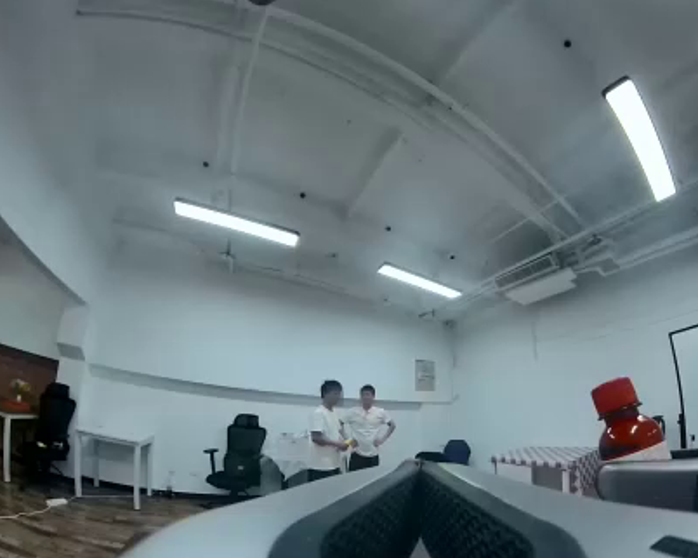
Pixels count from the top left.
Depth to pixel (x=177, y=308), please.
Roughly 3.64m
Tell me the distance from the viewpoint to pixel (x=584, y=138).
Roughly 1.86m
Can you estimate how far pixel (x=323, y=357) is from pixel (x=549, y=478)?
Roughly 3.97m
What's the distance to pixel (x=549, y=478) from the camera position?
Roughly 2.30m
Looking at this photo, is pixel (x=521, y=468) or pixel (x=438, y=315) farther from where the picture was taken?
Pixel (x=438, y=315)
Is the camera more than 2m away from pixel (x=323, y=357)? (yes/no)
Yes
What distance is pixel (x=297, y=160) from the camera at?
Roughly 2.87m
